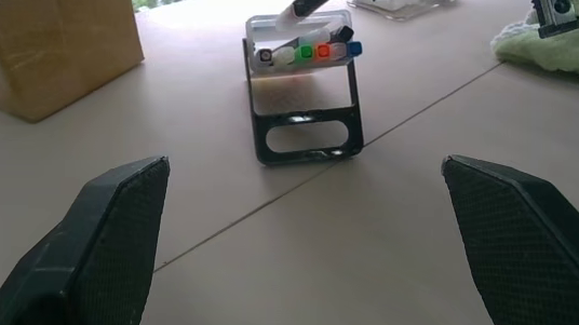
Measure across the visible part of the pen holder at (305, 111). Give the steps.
True size: about 9.2 cm
Opposite edges: (299, 24), (310, 161)
Size in the image = sqrt((310 - 299)^2 + (161 - 24)^2) = 137 px
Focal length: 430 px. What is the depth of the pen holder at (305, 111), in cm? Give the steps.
Distance from the camera = focal length * true size / size in the image = 430 * 9.2 / 137 = 28.9 cm
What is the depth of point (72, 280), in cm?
5.7
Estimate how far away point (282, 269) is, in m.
0.229
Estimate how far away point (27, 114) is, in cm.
35.1
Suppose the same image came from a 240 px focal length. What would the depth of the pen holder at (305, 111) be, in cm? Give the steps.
Distance from the camera = focal length * true size / size in the image = 240 * 9.2 / 137 = 16.1 cm
